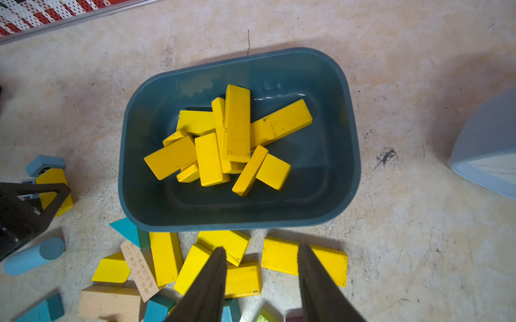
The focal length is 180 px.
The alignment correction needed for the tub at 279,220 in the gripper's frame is 16 millimetres right and 29 millimetres down.
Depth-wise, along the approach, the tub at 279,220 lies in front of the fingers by 58 millimetres.
